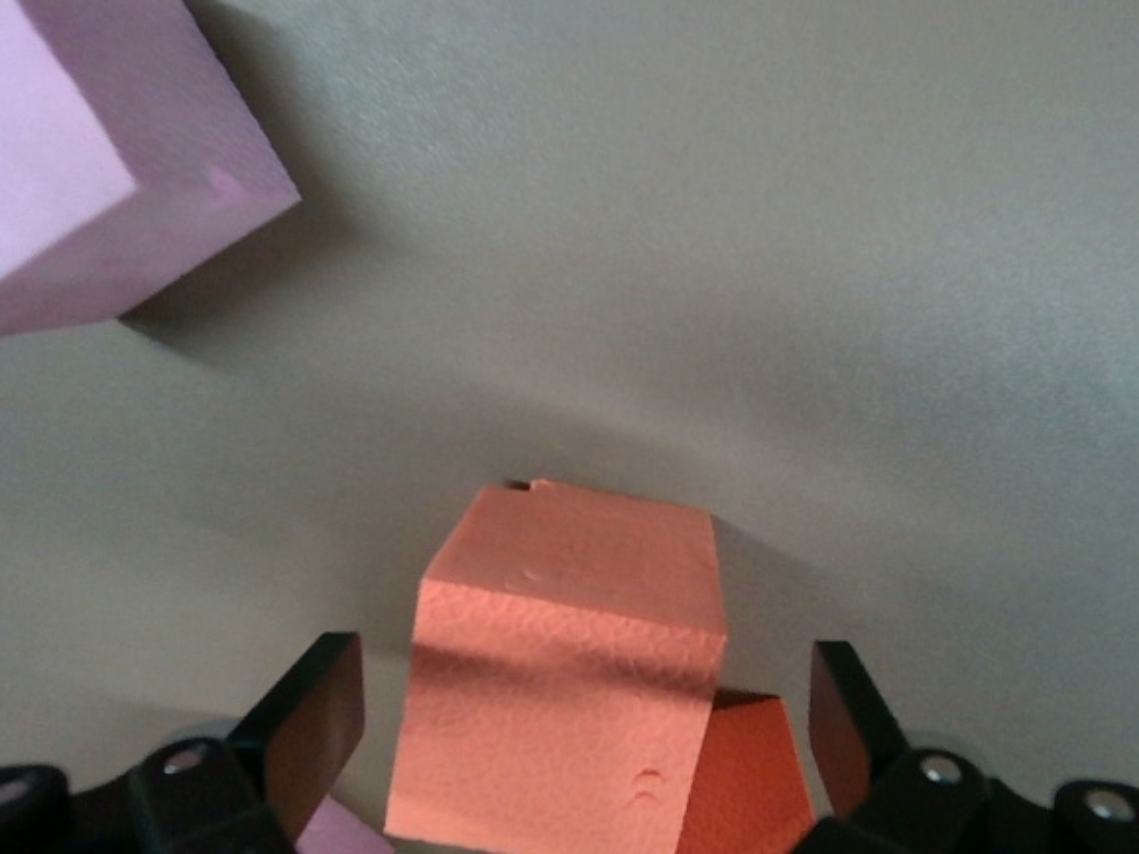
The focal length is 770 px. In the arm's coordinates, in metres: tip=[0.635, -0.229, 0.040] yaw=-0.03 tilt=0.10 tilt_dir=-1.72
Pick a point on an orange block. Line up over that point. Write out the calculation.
Orange block: pixel (750, 795)
Where the gripper would land: (587, 678)
Error right in the image ≈ 0.037 m
Error up in the image ≈ -0.040 m
Image right, in the arm's axes = (cos(yaw), sin(yaw)) = (cos(-0.03), sin(-0.03)) = (1.000, -0.030)
Image up, in the arm's axes = (-sin(yaw), cos(yaw)) = (0.030, 1.000)
Move = error right * image right + error up * image up = 0.037 * (1.000, -0.030) + (-0.040) * (0.030, 1.000) = (0.036, -0.041) m
New position = tip + move = (0.635, -0.229) + (0.036, -0.041) = (0.671, -0.270) m
Length of the move = sqrt(0.036^2 + (-0.041)^2) = 0.055 m
Lined up before the move (within 0.02 m)? 0.055 >= 0.02, so no
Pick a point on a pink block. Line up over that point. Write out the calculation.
Pink block: pixel (571, 616)
Where the gripper would land: (587, 678)
Error right in the image ≈ -0.002 m
Error up in the image ≈ 0.023 m
Image right, in the arm's axes = (cos(yaw), sin(yaw)) = (cos(-0.03), sin(-0.03)) = (1.000, -0.030)
Image up, in the arm's axes = (-sin(yaw), cos(yaw)) = (0.030, 1.000)
Move = error right * image right + error up * image up = -0.002 * (1.000, -0.030) + 0.023 * (0.030, 1.000) = (-0.001, 0.023) m
New position = tip + move = (0.635, -0.229) + (-0.001, 0.023) = (0.634, -0.206) m
Length of the move = sqrt((-0.001)^2 + 0.023^2) = 0.023 m
Lined up before the move (within 0.02 m)? 0.023 >= 0.02, so no
